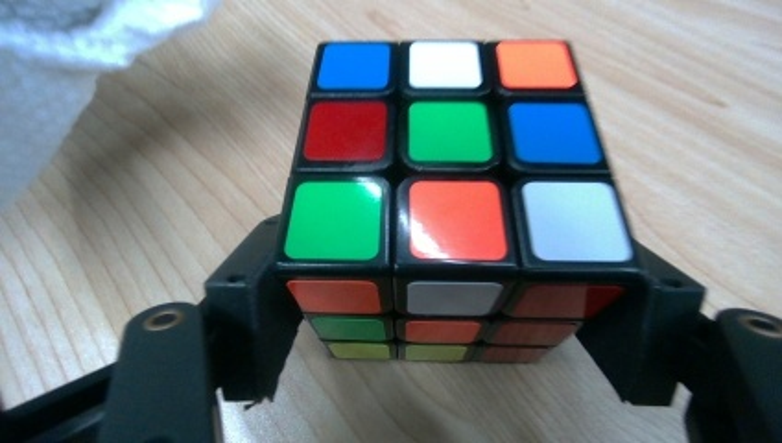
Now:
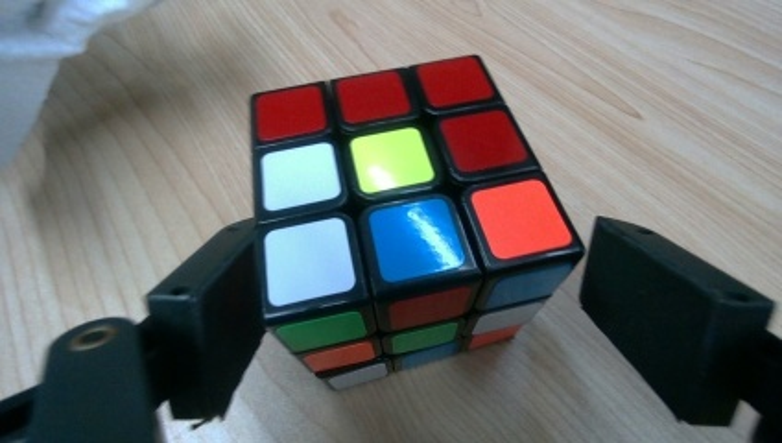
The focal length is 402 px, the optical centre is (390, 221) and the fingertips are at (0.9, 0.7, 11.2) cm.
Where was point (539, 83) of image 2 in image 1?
[609, 76]
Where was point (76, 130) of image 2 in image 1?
[105, 160]
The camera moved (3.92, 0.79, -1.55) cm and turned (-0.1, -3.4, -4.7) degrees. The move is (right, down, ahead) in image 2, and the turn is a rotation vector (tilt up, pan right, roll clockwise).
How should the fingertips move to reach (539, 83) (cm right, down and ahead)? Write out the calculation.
Match in image 1: (609, 76)
Lens distortion: small
Corrected for the turn = (609, 76) rotated by (0.1, 3.4, 4.7) degrees = (653, 90)
Disparity in x = 653 - 539 = 114 px
Pixels from centre = 653 - 390 = 263 px
Depth = (focal length × move right - pixels from centre × move ahead) / disparity = (402 × 3.92 - 263 × (-1.55)) / 114 = (1575.84 - (-407.65)) / 114 = 1983.49 / 114 = 17.4 cm
Right of the camera = (x - centre x) × depth / focal length = (539 - 390) × 17.4 / 402 = 6.4 cm
Down from the camera = (y - centre y) × depth / focal length = (83 - 221) × 17.4 / 402 = -6.0 cm
From the fingertips = (right, down, depth) - fingertips = (6.4, -6.0, 17.4) - (0.9, 0.7, 11.2) = (5.5, -6.7, 6.2) cm
Is that point where the fingertips would close? no
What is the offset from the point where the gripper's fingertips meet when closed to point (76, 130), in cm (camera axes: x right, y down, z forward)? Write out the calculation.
Match in image 1: (105, 160)
Lens distortion: small
Corrected for the turn = (105, 160) rotated by (0.1, 3.4, 4.7) degrees = (145, 140)
Disparity in x = 145 - 76 = 69 px
Pixels from centre = 145 - 390 = -245 px
Depth = (focal length × move right - pixels from centre × move ahead) / disparity = (402 × 3.92 - (-245) × (-1.55)) / 69 = (1575.84 - 379.75) / 69 = 1196.09 / 69 = 17.3 cm
Right of the camera = (x - centre x) × depth / focal length = (76 - 390) × 17.3 / 402 = -13.5 cm
Down from the camera = (y - centre y) × depth / focal length = (130 - 221) × 17.3 / 402 = -3.9 cm
From the fingertips = (right, down, depth) - fingertips = (-13.5, -3.9, 17.3) - (0.9, 0.7, 11.2) = (-14.4, -4.6, 6.1) cm
Is that point where the fingertips would close? no
